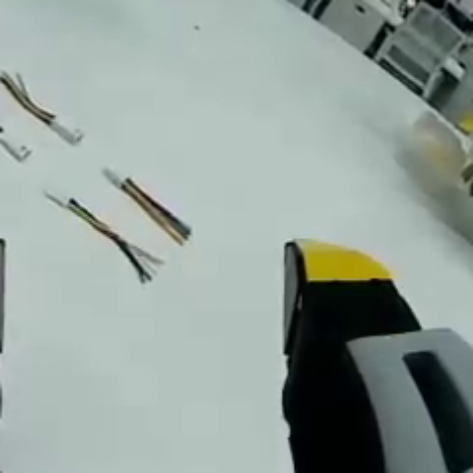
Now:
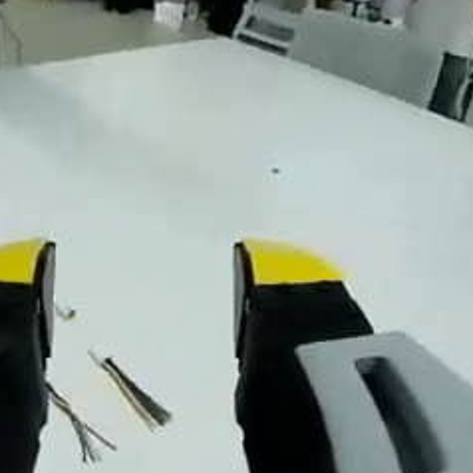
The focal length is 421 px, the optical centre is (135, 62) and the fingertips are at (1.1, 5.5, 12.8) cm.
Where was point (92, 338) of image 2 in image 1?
[101, 157]
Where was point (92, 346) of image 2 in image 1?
[105, 166]
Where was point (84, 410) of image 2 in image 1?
[119, 225]
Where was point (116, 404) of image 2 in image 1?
[145, 221]
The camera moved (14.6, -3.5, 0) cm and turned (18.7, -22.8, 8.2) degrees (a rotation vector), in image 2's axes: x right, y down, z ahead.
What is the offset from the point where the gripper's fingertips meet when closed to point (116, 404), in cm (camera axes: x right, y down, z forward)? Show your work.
In image 1: (145, 221)
Lens distortion: large, but it mostly cancels out here
Without the rotation = (145, 221) rotated by (-18.7, 22.8, -8.2) degrees = (394, 425)
Disparity in x = 394 - 116 = 278 px
Pixels from centre = 394 - 135 = 259 px
Depth = (focal length * move right - pixels from centre * move ahead) / disparity = (421 * 14.6 - 259 * 0) / 278 = (6146.6 - 0) / 278 = 6146.6 / 278 = 22.1 cm
Right of the camera: about -1.3 cm
Down from the camera: about 23.9 cm
From the fingertips = (right, down, depth) - fingertips = (-1.3, 23.9, 22.1) - (1.1, 5.5, 12.8) = (-2.4, 18.4, 9.3) cm
Between the fingers? no
